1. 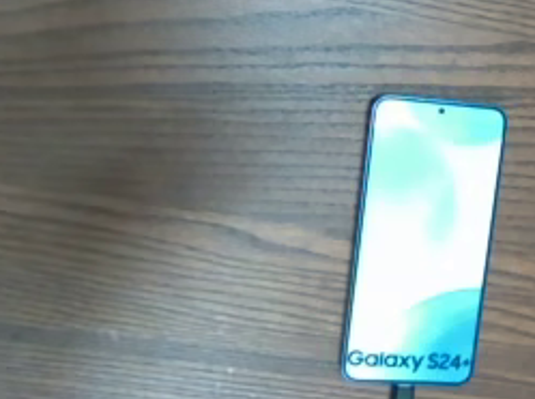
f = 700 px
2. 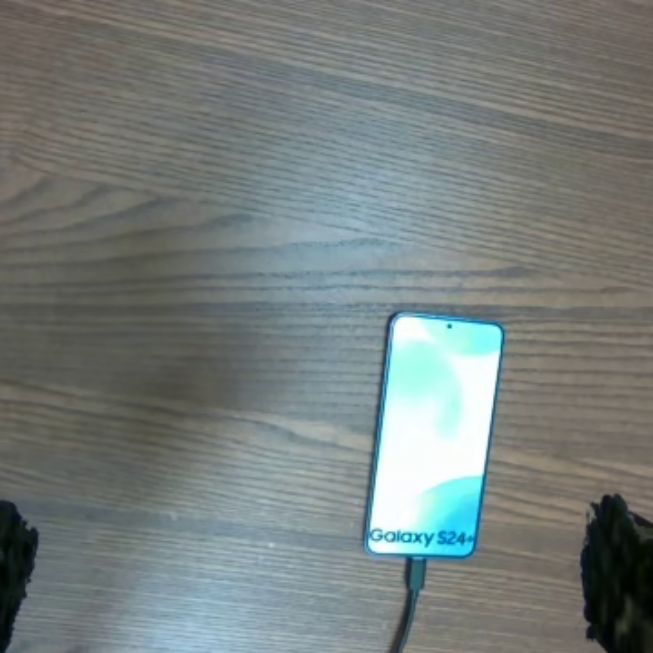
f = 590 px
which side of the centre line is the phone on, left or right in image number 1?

right

